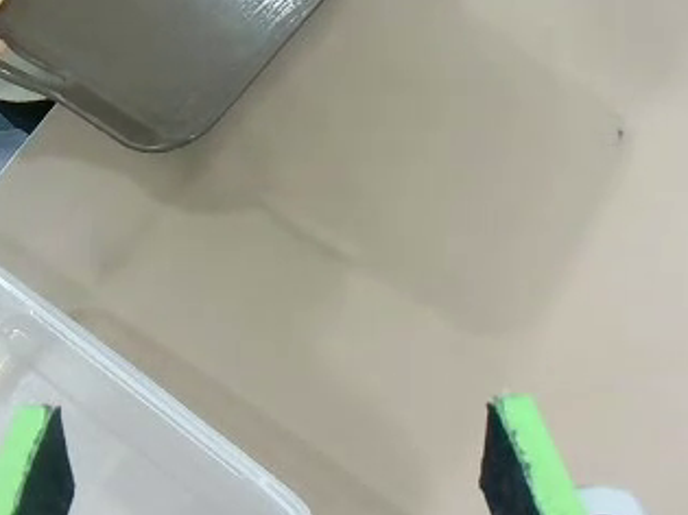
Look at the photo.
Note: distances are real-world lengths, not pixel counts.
How far from the spot at pixel column 186, row 400 is the spot at pixel column 247, row 134?
Answer: 8.2 in
Measure the straight-line distance from the spot at pixel column 92, row 46 to the spot at pixel column 31, row 223.
Answer: 7.9 in
Range to the spot at pixel column 531, row 145?
Answer: 22.8 in
From this vantage point, how far off is the spot at pixel column 247, row 134?
Answer: 23.6 in
